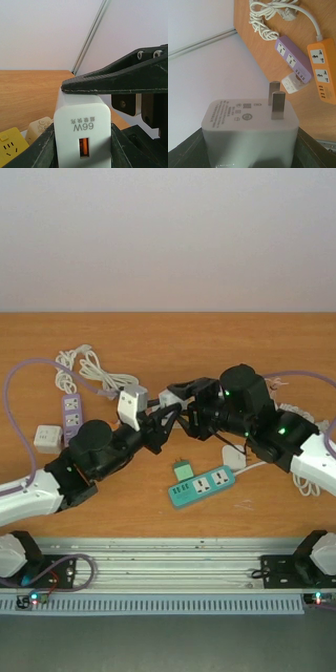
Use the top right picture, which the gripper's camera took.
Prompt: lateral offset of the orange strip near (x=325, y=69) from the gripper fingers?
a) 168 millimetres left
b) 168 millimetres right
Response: b) 168 millimetres right

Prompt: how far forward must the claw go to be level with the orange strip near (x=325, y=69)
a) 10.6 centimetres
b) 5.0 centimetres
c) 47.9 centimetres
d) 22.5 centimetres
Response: d) 22.5 centimetres

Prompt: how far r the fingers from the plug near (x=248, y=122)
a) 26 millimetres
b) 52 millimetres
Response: a) 26 millimetres

